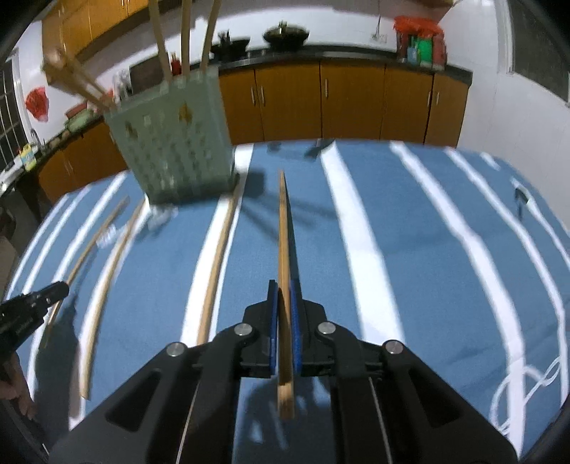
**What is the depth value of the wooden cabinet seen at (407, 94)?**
1043 mm

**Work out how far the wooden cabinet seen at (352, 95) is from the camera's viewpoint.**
1105 mm

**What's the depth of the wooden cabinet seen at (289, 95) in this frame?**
1123 mm

